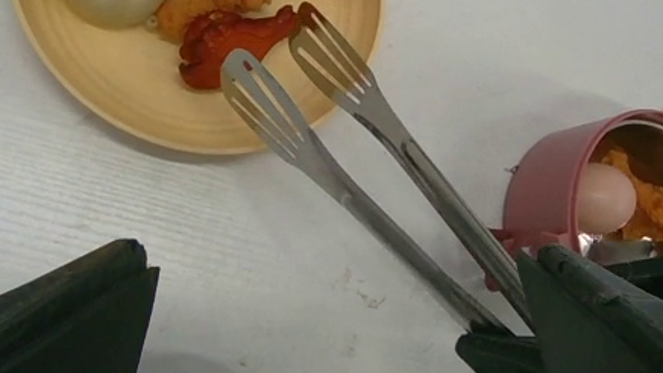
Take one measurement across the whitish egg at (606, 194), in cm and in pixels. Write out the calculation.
Physical span ≈ 4.3 cm
Endpoints: (606, 166), (606, 232)
Apparent span = 232 − 166 = 66 px
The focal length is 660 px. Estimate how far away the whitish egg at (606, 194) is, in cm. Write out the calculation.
Depth = focal length × physical span / apparent span = 660 × 4.3 / 66 = 43.0 cm
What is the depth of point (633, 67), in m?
0.499
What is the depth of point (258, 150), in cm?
34.9
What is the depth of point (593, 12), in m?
0.489
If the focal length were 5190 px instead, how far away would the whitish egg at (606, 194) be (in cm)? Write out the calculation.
Depth = focal length × physical span / apparent span = 5190 × 4.3 / 66 = 338.1 cm
